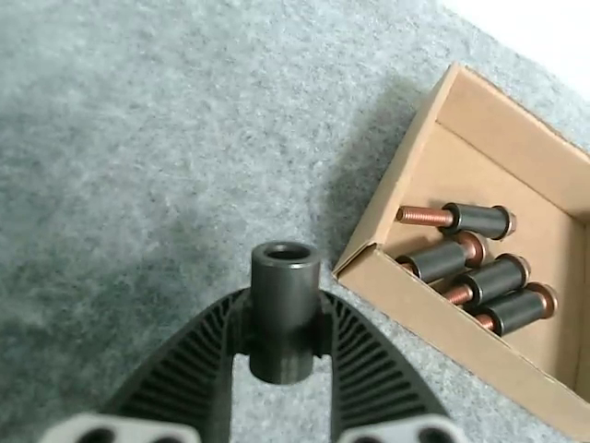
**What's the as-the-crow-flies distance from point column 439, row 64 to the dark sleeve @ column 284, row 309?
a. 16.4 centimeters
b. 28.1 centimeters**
b

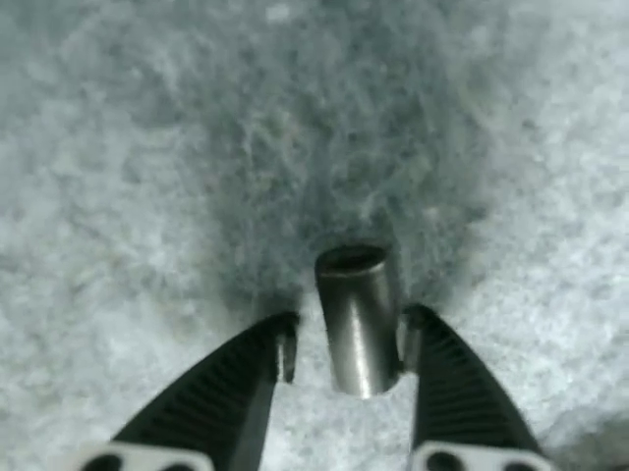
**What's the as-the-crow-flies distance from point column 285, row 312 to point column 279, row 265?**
1.4 centimeters

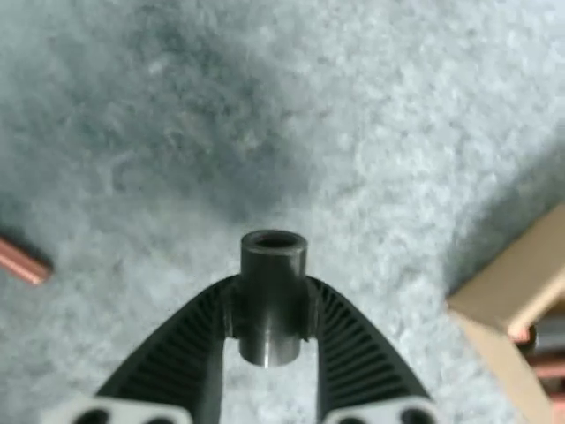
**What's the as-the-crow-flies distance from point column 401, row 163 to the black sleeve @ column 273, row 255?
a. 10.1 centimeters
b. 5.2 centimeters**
a

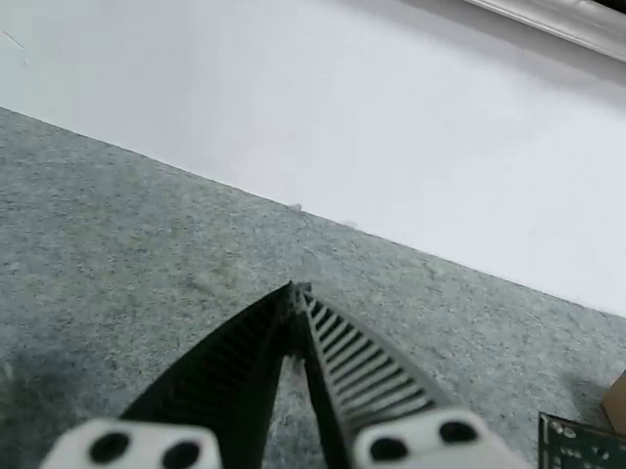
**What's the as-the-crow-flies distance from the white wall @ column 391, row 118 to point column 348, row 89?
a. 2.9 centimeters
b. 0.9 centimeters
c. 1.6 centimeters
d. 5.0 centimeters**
d

